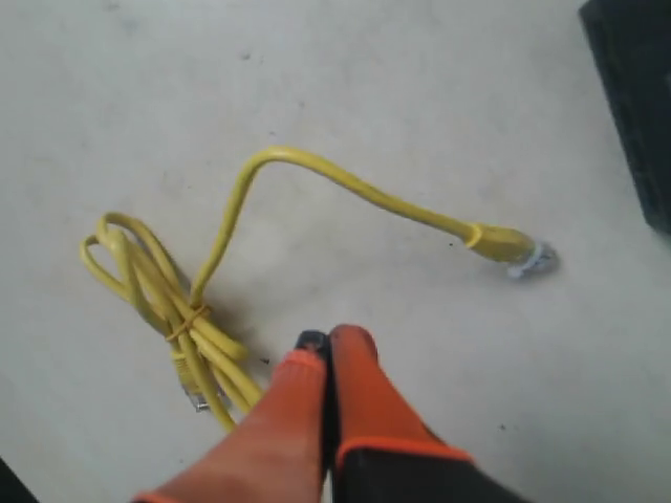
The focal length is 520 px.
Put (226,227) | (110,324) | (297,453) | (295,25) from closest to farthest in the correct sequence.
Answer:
(297,453) < (226,227) < (295,25) < (110,324)

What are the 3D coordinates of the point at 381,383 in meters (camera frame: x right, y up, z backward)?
(0.008, -0.027, -0.092)

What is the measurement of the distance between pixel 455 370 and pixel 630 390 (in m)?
0.070

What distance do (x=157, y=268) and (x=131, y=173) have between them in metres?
0.046

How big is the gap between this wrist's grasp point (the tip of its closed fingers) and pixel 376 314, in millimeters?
110

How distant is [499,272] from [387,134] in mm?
73

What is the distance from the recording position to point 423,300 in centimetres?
22.2

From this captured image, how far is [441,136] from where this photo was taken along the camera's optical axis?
0.207 m

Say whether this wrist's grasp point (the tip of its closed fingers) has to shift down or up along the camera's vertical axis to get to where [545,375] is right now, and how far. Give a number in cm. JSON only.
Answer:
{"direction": "down", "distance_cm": 3.0}

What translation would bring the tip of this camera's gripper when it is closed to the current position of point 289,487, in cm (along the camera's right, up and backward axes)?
(-0.5, 0.2, 5.9)

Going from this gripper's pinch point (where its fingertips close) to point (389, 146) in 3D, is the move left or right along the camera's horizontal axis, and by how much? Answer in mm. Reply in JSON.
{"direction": "right", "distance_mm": 23}

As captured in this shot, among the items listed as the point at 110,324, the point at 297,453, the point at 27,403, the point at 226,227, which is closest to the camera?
the point at 297,453

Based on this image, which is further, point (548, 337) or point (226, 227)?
point (548, 337)

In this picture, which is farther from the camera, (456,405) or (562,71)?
(456,405)

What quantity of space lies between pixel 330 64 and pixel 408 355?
5.09 inches

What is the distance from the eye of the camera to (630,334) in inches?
8.24

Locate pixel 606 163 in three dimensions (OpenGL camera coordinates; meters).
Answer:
(0.103, 0.025, -0.197)

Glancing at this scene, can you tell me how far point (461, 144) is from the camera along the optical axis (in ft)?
0.677

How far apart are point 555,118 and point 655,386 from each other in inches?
4.57

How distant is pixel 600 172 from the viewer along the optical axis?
0.650 feet

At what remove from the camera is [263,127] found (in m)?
0.222

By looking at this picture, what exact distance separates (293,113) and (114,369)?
0.531 ft

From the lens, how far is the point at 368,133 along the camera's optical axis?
0.699 feet

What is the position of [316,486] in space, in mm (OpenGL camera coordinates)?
(-2, -30, -61)

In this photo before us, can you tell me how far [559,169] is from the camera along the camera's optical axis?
201 mm

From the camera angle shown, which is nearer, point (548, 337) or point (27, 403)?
point (548, 337)

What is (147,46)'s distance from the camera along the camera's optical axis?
0.225 meters
